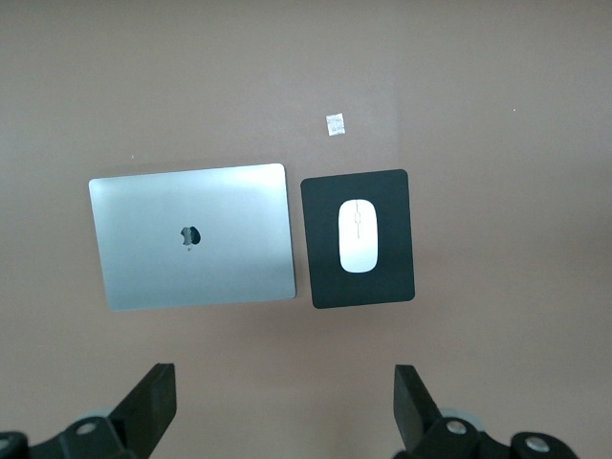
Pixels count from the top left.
Prompt: Has the mouse seen at [356, 235] got more than 100 cm of space between it and the camera?
A) No
B) Yes
Response: A)

Prompt: How far does the point at [406, 79] lie from the point of view of this shot?
A) 117.1 cm
B) 53.7 cm
Response: B)

Prompt: What is the distance between the point at [370, 212] and the mouse seen at [356, 235], measured point to point?
A) 1.9 cm
B) 4.1 cm
C) 2.8 cm
Response: B)

Prompt: Please verify whether the lens is less than 70 cm from the point at [370, 212].
A) Yes
B) No
Response: A)

Prompt: How far away from the viewer does the point at [462, 58] sit?
A) 25.3 cm
B) 53.1 cm
C) 36.6 cm
D) 17.4 cm
Response: B)

Prompt: How far into the scene is the point at [153, 80], counting from the camera?
A) 54.7 cm
B) 104.8 cm
C) 200.9 cm
Response: A)

Prompt: Looking at this photo, what's the depth of the point at [165, 118]?
A) 25.2 cm
B) 82.3 cm
C) 55.5 cm
D) 37.4 cm
Response: C)

Prompt: What's the camera's distance to the point at [544, 338]?
A) 6.1 cm
B) 27.6 cm
C) 58.9 cm
D) 13.0 cm
Response: C)

